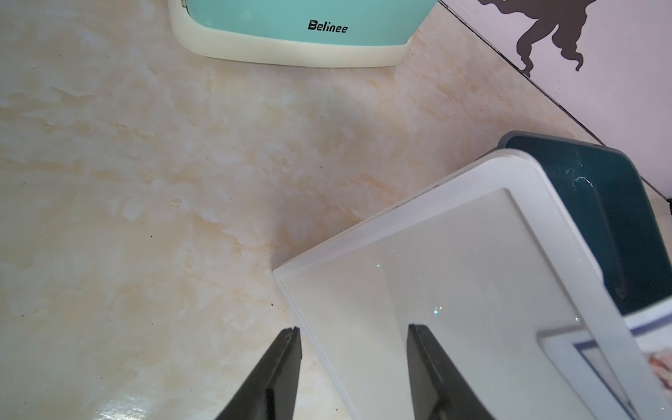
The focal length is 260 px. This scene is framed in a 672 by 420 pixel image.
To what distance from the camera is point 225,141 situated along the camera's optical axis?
0.848 feet

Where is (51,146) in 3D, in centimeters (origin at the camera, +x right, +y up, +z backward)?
(-21.9, 4.6, -21.3)

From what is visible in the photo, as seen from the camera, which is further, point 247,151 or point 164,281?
point 247,151

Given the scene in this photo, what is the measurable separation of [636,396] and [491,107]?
1.419 ft

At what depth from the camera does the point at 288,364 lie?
83 mm

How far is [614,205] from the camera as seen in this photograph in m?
0.42

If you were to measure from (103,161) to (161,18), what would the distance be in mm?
146

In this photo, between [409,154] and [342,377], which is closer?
[342,377]

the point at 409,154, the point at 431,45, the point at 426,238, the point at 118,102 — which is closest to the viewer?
the point at 426,238

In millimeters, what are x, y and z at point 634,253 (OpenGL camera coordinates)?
(517, -71, -420)

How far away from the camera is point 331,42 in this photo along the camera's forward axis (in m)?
0.28

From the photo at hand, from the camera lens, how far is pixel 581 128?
1.702 feet

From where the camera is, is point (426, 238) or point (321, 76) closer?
point (426, 238)

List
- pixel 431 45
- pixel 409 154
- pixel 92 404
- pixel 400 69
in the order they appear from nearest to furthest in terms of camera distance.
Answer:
pixel 92 404 → pixel 409 154 → pixel 400 69 → pixel 431 45

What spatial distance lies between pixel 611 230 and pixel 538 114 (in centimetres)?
23.4

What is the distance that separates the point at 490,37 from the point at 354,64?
0.36 meters

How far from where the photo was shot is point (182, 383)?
0.697ft

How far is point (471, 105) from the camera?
1.317 ft

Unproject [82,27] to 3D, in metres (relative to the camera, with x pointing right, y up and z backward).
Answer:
(-0.222, 0.150, -0.236)

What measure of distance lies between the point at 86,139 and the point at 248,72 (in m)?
0.15

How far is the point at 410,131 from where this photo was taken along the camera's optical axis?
345 millimetres

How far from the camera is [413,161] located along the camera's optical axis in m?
0.34
